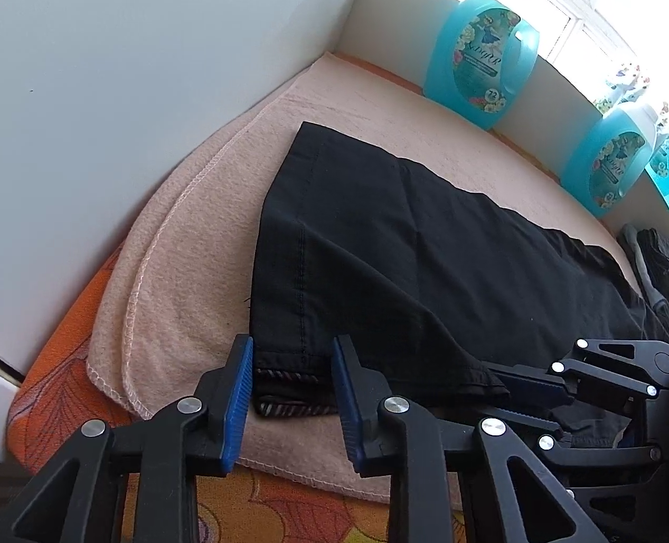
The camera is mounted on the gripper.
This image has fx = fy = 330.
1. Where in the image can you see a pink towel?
(x=194, y=279)
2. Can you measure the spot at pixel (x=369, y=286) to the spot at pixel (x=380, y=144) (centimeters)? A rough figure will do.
17 centimeters
